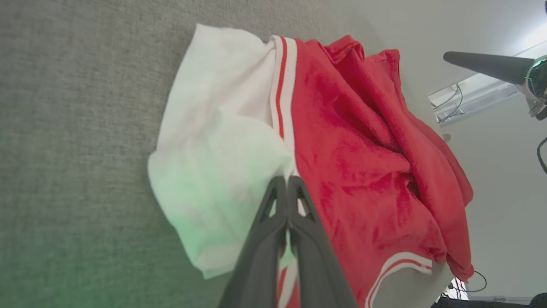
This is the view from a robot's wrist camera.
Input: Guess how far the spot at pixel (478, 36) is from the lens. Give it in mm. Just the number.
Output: 831
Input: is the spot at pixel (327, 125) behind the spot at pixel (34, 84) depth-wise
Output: yes
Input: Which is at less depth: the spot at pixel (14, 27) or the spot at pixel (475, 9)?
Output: spot at pixel (14, 27)
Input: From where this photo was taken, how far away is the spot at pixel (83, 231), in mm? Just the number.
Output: 93
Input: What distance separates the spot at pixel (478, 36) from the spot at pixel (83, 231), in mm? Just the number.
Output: 1189
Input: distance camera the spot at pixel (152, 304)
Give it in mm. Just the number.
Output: 103
